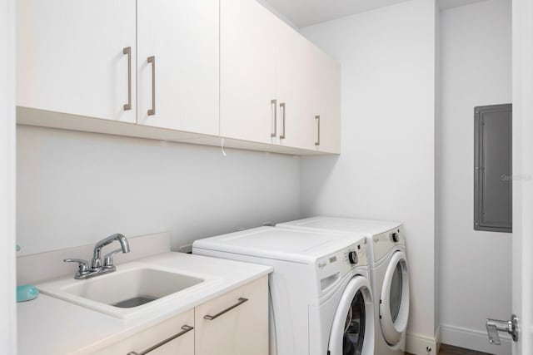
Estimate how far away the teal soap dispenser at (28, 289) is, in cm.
109.9
